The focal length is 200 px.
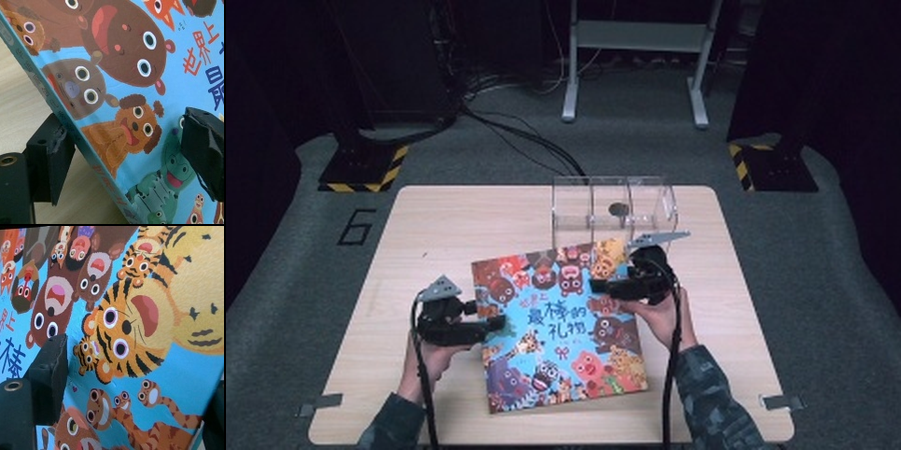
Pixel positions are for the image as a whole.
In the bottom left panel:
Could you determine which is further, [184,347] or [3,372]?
[3,372]

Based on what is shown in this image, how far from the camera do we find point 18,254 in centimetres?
16.7

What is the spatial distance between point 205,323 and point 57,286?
85 millimetres

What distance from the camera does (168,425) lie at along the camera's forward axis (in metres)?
0.072

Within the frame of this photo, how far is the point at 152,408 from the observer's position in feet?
0.248

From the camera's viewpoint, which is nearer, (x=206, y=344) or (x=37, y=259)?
(x=206, y=344)

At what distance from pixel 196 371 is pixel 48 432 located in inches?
3.41

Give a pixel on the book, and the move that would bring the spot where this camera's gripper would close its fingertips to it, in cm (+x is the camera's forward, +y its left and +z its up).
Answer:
(128,319), offset (-3.0, -0.9, 1.4)

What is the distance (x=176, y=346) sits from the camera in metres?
0.071

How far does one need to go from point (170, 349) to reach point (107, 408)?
0.037 m

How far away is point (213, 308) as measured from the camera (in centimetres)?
6.6

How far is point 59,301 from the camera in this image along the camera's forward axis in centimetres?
11.7

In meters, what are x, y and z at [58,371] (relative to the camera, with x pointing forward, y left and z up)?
(0.080, 0.022, -0.013)

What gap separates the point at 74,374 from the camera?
0.324ft

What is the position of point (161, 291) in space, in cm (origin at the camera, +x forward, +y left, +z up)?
(7.6, -1.8, 1.7)

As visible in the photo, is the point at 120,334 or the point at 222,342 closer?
the point at 222,342

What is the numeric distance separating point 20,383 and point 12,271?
13.9cm

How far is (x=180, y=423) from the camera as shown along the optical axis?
7.0 centimetres
